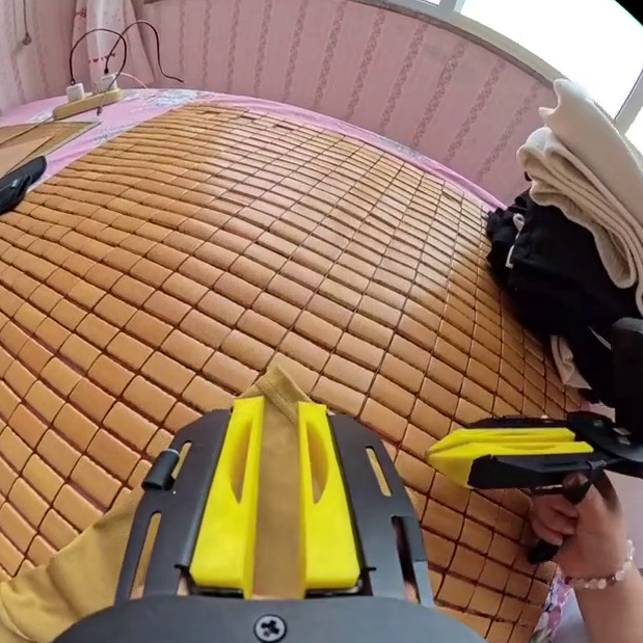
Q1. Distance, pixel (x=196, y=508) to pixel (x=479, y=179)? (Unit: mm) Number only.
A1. 1294

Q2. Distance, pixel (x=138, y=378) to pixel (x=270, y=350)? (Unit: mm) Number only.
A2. 98

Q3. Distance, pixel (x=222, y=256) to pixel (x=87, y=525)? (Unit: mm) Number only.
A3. 240

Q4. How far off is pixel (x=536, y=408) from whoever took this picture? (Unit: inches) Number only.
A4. 9.8

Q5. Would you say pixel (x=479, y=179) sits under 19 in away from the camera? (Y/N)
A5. N.

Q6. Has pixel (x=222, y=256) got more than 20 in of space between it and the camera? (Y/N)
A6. N.

